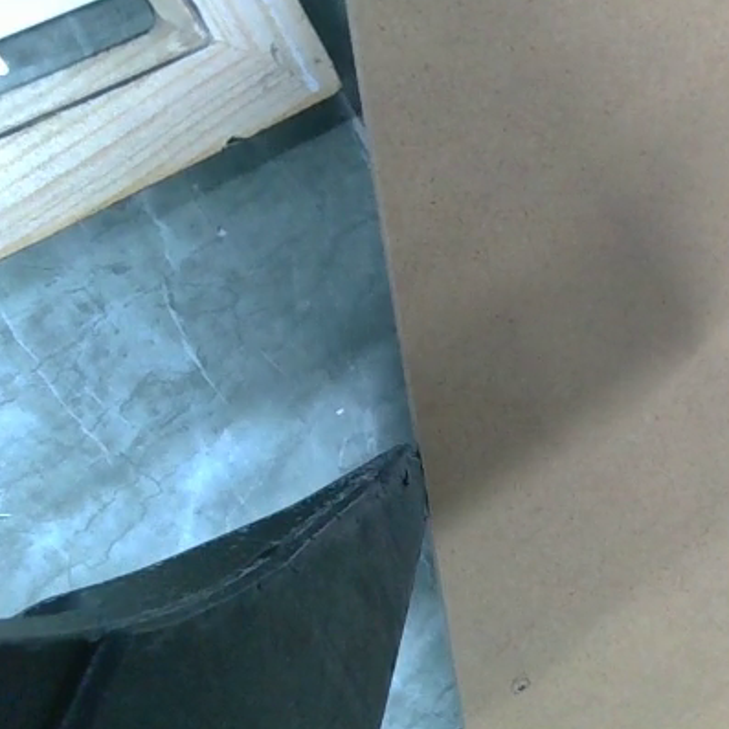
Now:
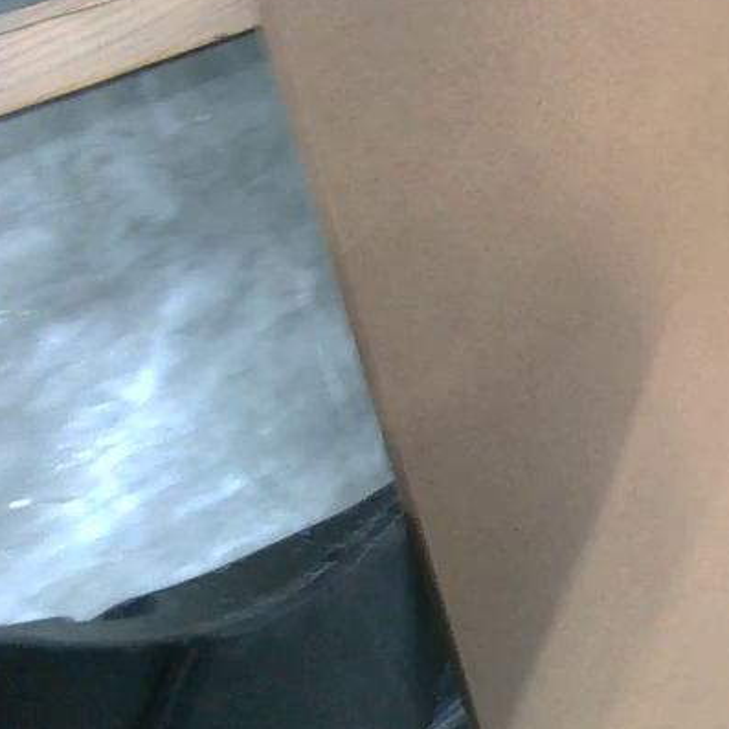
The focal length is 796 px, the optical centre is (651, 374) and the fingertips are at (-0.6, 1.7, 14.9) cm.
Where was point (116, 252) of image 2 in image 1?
[121, 422]
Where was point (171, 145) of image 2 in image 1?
[182, 275]
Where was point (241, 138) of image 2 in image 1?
[276, 253]
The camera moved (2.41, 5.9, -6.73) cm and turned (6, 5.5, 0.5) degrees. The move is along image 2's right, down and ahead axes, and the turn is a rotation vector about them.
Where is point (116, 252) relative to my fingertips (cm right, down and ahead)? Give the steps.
Same point in image 1: (121, 422)
Lens distortion: small
Without the rotation = (121, 422) rotated by (-6, -5.5, -0.5) degrees = (-4, 519)
Parallax in y = 519 - 252 = 267 px
Pixels from centre = 519 - 374 = 145 px
Depth = (focal length * move down - pixels from centre * move ahead) / parallax = (796 * 5.9 - 145 * (-6.73)) / 267 = (4696.4 - (-975.85)) / 267 = 5672.25 / 267 = 21.2 cm
Right of the camera ~ -14.4 cm
Down from the camera ~ -3.3 cm
Offset = (right, down, depth) - fingertips = (-14.4, -3.3, 21.2) - (-0.6, 1.7, 14.9) = (-13.8, -5.0, 6.3) cm
If I closed now, would that point be between the fingertips? no
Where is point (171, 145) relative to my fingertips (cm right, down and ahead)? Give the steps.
Same point in image 1: (182, 275)
Lens distortion: small
Without the rotation = (182, 275) rotated by (-6, -5.5, -0.5) degrees = (76, 360)
Parallax in y = 360 - 145 = 215 px
Pixels from centre = 360 - 374 = -14 px
Depth = (focal length * move down - pixels from centre * move ahead) / parallax = (796 * 5.9 - (-14) * (-6.73)) / 215 = (4696.4 - 94.22) / 215 = 4602.18 / 215 = 21.4 cm
Right of the camera ~ -13.1 cm
Down from the camera ~ -6.2 cm
Offset = (right, down, depth) - fingertips = (-13.1, -6.2, 21.4) - (-0.6, 1.7, 14.9) = (-12.5, -7.9, 6.5) cm
If I closed now, would that point be between the fingertips? no
